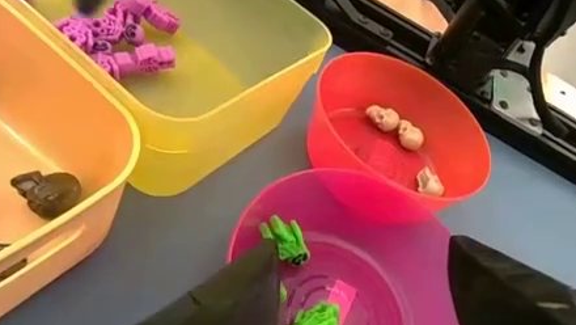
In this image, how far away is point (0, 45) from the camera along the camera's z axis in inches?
8.14

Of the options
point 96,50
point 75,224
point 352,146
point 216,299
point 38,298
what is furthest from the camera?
point 352,146

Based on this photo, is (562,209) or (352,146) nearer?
(352,146)

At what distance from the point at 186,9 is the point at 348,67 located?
0.13m

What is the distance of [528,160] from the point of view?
0.36 meters

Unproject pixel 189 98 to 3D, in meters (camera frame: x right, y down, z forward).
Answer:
(-0.060, -0.038, 0.269)

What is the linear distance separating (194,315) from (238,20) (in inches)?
10.62

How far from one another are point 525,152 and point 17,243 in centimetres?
36.9

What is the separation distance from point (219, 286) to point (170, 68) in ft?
0.74

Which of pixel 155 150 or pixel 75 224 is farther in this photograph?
pixel 155 150

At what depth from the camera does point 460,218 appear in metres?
0.28

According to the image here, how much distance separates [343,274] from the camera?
219 mm

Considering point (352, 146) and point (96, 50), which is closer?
point (96, 50)

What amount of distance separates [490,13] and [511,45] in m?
0.03

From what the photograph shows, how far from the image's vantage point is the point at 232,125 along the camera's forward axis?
21.0cm

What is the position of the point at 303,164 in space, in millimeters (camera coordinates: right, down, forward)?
(10, 2, 265)

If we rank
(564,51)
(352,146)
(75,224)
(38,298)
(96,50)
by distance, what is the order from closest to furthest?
(75,224) < (38,298) < (96,50) < (352,146) < (564,51)

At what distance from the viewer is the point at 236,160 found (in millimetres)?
251

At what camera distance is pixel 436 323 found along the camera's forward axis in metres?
0.20

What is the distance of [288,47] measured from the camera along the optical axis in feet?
0.94

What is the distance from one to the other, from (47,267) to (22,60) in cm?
9.9

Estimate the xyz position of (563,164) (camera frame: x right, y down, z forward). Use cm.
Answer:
(24.1, 0.1, 35.5)

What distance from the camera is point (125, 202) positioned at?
0.21 m
